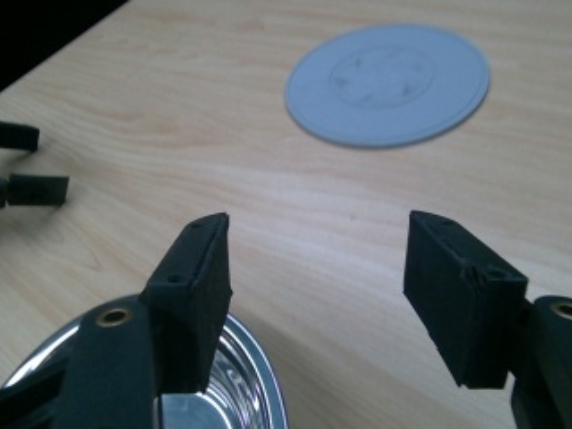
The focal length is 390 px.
Between the spot at <265, 20> and the spot at <345, 297>, the greater distance from the camera belongs to the spot at <265, 20>.
The actual distance between the spot at <285, 115> and the spot at <279, 263> is close to 138mm.
Measured in 3D, the distance from the spot at <345, 297> to the spot at <565, 356> is 162mm.
From the lens, the spot at <565, 356> is about 55mm away.
Comparing the spot at <319, 336> with the spot at <279, 263>, the object at greater depth is the spot at <279, 263>.
Between the spot at <467, 274> and the spot at <285, 115>, the greater distance from the camera belongs to the spot at <285, 115>.
